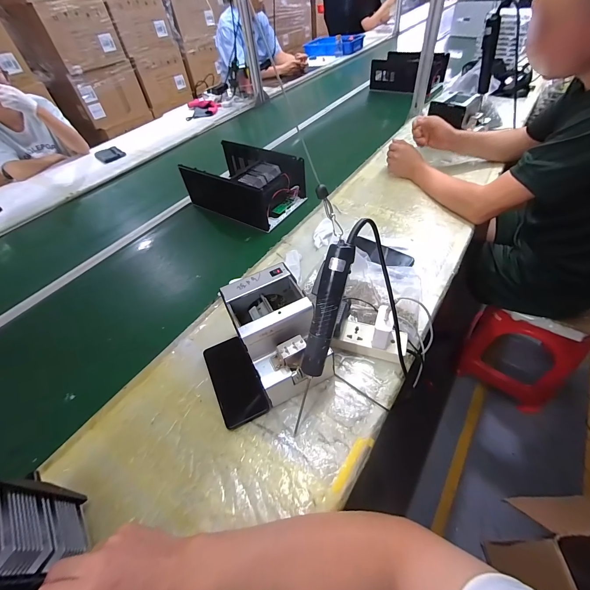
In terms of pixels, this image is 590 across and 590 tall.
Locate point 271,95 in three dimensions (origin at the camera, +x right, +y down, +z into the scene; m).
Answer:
(-0.142, -1.186, 1.727)

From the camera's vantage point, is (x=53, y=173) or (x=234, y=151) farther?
(x=53, y=173)

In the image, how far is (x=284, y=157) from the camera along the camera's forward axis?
867 mm

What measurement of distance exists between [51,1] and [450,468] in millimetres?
3273

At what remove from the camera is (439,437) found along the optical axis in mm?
1088

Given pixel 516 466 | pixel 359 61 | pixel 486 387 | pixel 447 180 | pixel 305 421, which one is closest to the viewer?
pixel 305 421

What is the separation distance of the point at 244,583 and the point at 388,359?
1.194 ft

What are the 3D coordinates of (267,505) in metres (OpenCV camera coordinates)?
(-0.039, 0.292, 0.404)

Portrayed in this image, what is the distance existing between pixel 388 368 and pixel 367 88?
1.727 m

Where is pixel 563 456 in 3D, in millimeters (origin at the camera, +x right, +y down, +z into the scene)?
(939, 567, 1018)

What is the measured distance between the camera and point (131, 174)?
1280 millimetres

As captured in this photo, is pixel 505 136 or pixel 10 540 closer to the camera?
pixel 10 540

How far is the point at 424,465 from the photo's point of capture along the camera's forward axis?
1.014 metres

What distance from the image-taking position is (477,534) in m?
0.898

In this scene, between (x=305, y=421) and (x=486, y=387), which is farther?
(x=486, y=387)

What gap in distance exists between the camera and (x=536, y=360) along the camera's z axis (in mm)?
1178

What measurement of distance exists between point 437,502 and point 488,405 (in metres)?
0.431

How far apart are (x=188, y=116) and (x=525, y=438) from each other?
6.827 ft

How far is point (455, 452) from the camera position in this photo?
1.071 meters

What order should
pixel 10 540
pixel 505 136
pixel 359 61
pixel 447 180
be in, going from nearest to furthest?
1. pixel 10 540
2. pixel 447 180
3. pixel 505 136
4. pixel 359 61

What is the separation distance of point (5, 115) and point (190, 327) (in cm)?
132.3

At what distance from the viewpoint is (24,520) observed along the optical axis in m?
0.305

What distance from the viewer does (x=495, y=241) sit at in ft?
3.197
